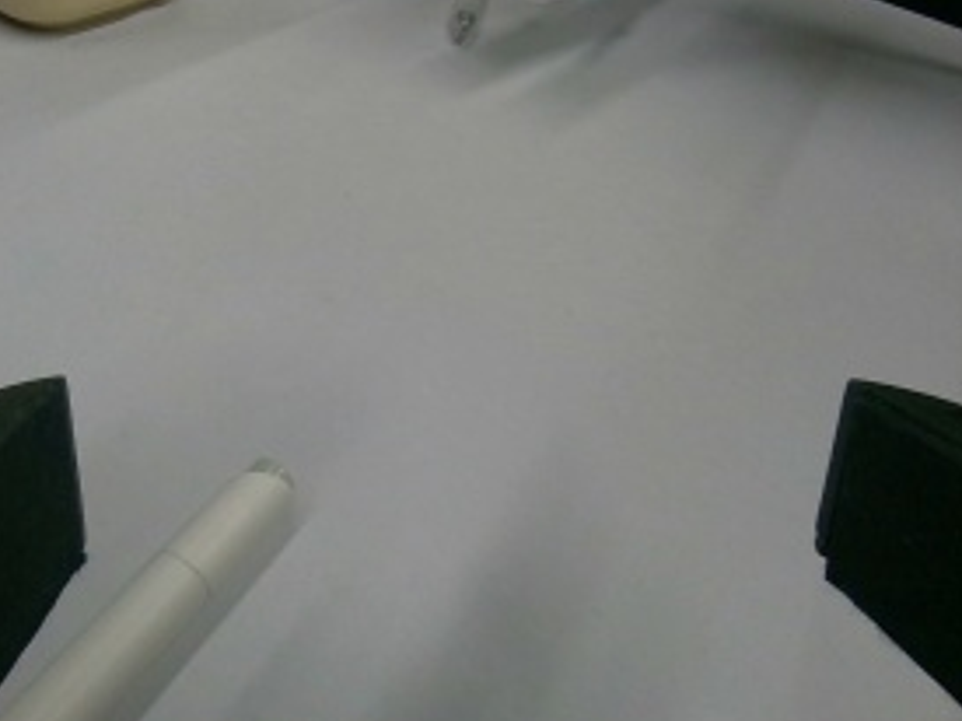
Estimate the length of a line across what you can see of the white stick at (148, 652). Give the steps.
Real size ≈ 1.7 cm
Edges: (104, 609), (174, 678)
Size in the image = √((174 - 104)² + (678 - 609)²) = 98 px
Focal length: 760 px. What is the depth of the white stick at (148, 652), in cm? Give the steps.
Depth = focal length × real size / size in the image = 760 × 1.7 / 98 = 13.2 cm
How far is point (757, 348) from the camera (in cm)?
22.1
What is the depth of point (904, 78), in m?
0.394
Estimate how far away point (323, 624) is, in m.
0.143
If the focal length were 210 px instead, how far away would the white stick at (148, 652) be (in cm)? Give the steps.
Depth = focal length × real size / size in the image = 210 × 1.7 / 98 = 3.6 cm
